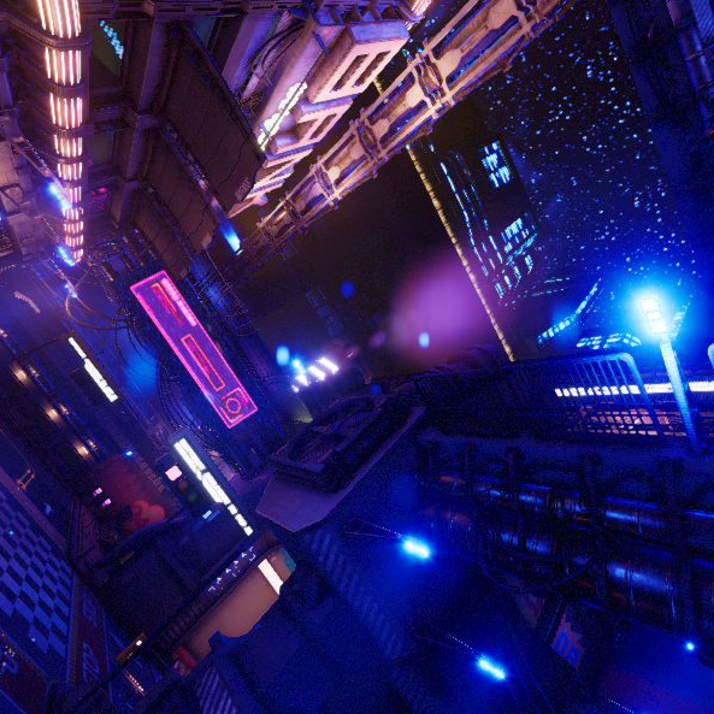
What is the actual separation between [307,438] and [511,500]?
27.3ft

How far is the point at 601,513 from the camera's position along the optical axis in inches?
314

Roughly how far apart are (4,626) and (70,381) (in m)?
37.3

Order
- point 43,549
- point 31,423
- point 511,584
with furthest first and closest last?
point 31,423, point 43,549, point 511,584

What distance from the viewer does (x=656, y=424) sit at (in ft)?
25.3

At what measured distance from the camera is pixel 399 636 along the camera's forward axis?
41.0 ft

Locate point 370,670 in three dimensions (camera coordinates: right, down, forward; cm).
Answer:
(43, 988, 1245)

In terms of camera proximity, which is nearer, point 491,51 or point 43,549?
point 491,51

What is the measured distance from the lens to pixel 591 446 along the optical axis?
8933 mm

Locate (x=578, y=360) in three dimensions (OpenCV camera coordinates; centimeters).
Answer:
(472, 7, 812)

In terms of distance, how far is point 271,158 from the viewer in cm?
2016

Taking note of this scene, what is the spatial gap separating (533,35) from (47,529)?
36982 millimetres

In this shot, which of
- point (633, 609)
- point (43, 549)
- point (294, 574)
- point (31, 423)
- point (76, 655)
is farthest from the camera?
point (31, 423)

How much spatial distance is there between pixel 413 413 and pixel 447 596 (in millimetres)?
6428

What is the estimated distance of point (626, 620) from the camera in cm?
892

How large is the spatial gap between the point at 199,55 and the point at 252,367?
21.9m

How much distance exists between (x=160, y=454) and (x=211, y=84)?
45686 mm

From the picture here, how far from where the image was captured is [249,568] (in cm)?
2922

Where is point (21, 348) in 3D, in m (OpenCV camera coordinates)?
(-35.58, -0.93, 41.47)

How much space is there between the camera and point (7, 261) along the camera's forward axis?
19.3 meters

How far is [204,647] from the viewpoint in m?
27.9

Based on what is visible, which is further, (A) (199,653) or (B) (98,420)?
(B) (98,420)
